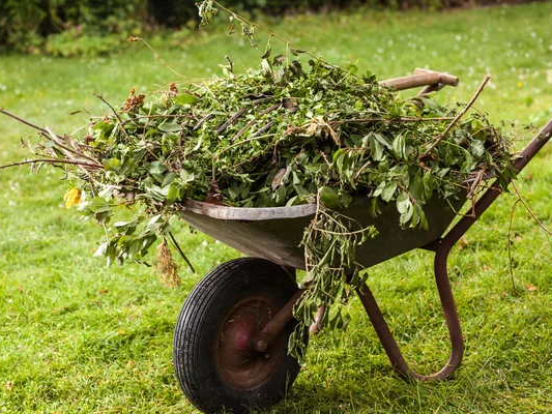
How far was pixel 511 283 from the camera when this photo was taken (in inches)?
130

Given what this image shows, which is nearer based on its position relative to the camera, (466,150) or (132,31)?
(466,150)

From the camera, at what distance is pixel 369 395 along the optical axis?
8.52 feet

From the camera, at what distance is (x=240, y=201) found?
2106mm

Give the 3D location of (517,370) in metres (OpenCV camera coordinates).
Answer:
(0.92, 0.62, 2.73)

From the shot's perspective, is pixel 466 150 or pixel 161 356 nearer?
pixel 466 150

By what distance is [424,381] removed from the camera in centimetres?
262

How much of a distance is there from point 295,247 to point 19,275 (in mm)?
2121

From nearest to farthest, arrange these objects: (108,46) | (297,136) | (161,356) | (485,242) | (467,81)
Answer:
(297,136), (161,356), (485,242), (467,81), (108,46)

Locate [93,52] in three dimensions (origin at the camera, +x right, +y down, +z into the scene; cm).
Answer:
(-257, -218, 1003)

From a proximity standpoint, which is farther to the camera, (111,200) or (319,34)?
(319,34)

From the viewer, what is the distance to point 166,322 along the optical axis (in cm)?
318

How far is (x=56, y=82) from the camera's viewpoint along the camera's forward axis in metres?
8.65

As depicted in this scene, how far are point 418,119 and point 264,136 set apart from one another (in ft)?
1.51

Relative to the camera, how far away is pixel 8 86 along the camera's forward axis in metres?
8.49

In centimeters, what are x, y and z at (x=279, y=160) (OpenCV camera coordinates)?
(1, -14, 216)

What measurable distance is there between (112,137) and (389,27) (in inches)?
364

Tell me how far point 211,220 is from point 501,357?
4.65ft

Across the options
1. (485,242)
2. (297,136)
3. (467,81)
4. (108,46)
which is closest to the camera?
(297,136)

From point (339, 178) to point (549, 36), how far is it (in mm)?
8232

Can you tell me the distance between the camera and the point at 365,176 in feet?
6.71

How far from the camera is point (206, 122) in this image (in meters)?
2.27

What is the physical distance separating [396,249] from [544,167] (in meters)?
2.66
